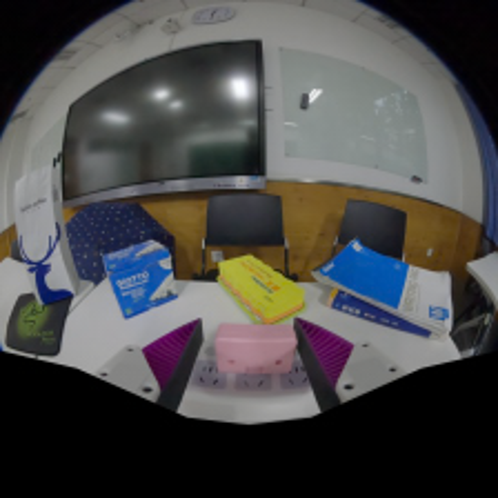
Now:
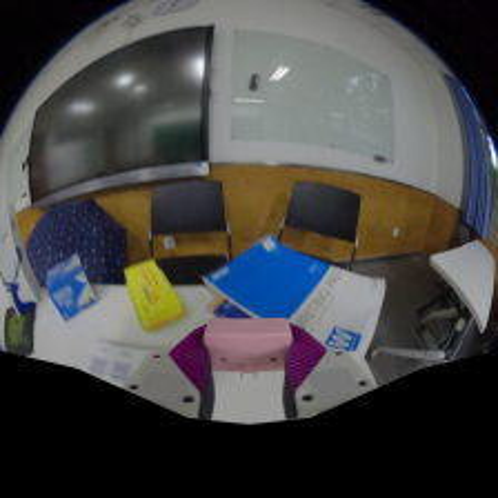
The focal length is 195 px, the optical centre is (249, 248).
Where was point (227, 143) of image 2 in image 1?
[281, 160]
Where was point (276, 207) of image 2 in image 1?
[326, 226]
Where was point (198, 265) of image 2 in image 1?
hidden
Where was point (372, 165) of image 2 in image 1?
[409, 185]
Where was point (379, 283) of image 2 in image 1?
[445, 275]
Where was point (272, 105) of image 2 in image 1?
[322, 125]
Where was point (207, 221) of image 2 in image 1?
[265, 234]
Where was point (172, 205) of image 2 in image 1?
[229, 216]
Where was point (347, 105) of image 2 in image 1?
[386, 126]
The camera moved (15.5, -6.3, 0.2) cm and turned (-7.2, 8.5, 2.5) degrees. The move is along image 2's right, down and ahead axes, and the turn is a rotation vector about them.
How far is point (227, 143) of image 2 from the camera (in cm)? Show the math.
In image 1: (281, 160)
Lens distortion: too large to triangulate
Depth ≈ 115.0 cm
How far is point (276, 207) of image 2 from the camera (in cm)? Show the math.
In image 1: (326, 226)
Lens distortion: too large to triangulate
Depth ≈ 140.2 cm
